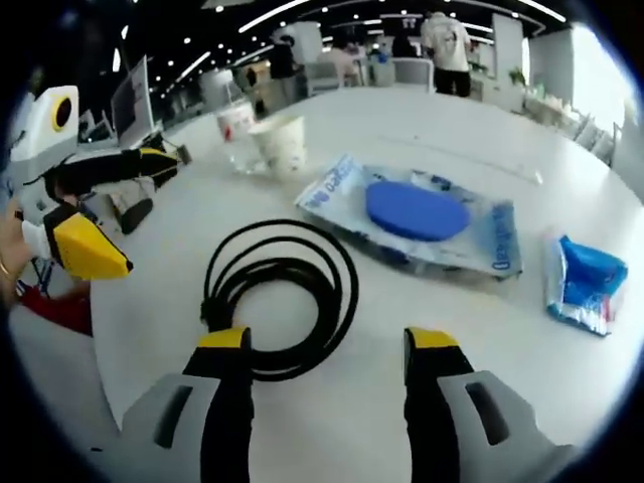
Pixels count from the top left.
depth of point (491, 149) The z-distance from the camera to point (491, 149) is 26.7 cm.
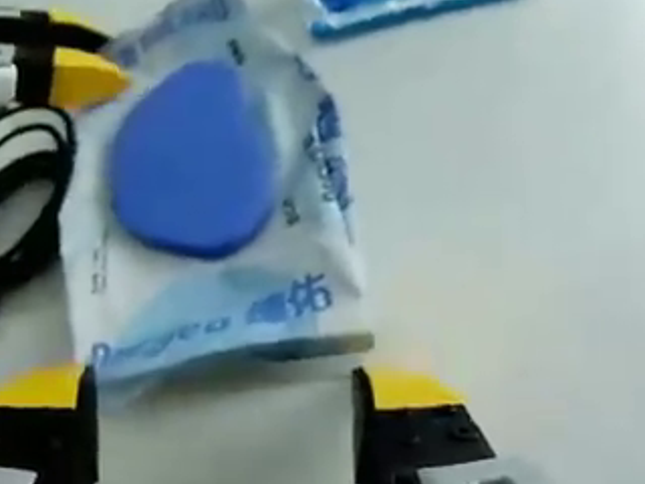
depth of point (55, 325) The z-distance from the camera to point (55, 325) is 16.3 cm.
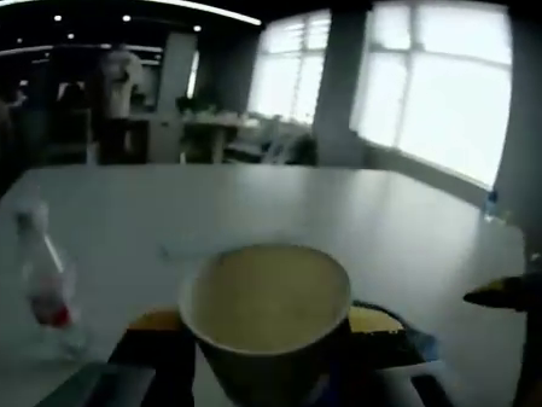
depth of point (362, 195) The z-distance from the camera to point (362, 195) is 103.1 cm.
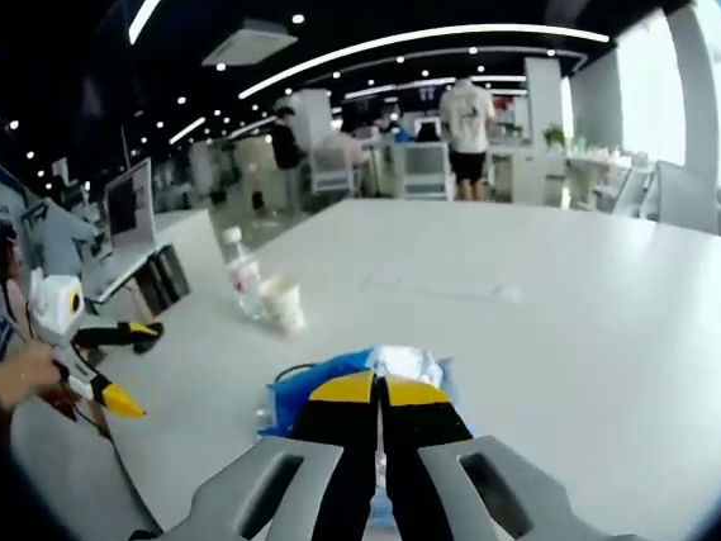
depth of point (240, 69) The z-distance from the camera to point (240, 69) is 308.7 cm.
